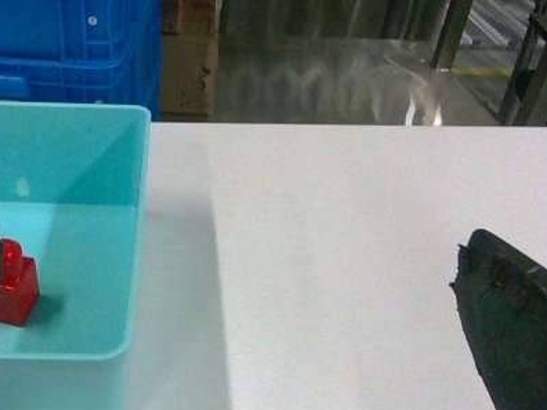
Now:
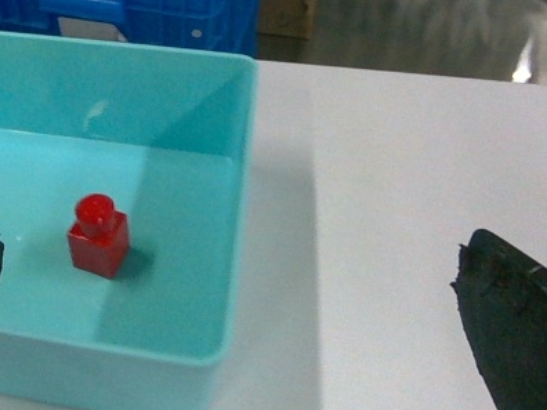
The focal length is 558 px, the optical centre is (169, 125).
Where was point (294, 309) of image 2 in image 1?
[202, 336]
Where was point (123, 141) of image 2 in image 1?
[30, 200]
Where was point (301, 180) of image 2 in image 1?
[202, 221]
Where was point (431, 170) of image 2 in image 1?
[318, 203]
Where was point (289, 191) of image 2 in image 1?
[191, 231]
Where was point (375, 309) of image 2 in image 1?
[276, 327]
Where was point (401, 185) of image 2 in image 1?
[292, 218]
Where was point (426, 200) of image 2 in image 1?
[315, 229]
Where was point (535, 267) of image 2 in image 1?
on the gripper
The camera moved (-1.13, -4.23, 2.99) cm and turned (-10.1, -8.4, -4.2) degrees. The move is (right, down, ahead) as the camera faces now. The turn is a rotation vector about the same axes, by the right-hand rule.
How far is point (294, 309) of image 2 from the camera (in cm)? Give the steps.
Same point in image 1: (202, 336)
Lens distortion: small
With the camera's turn undone = (202, 336) rotated by (10.1, 8.4, 4.2) degrees = (270, 237)
Parallax in y = 237 - 309 = -72 px
Pixels from centre = 237 - 125 = 112 px
Depth = (focal length · move down - pixels from centre · move ahead) / parallax = (558 · (-4.23) - 112 · 2.99) / (-72) = (-2360.34 - 334.88) / (-72) = -2695.22 / (-72) = 37.4 cm
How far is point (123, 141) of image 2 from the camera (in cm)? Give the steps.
Same point in image 1: (30, 200)
Lens distortion: small
With the camera's turn undone = (30, 200) rotated by (10.1, 8.4, 4.2) degrees = (114, 93)
Parallax in y = 93 - 141 = -48 px
Pixels from centre = 93 - 125 = -32 px
Depth = (focal length · move down - pixels from centre · move ahead) / parallax = (558 · (-4.23) - (-32) · 2.99) / (-48) = (-2360.34 - (-95.68)) / (-48) = -2264.66 / (-48) = 47.2 cm
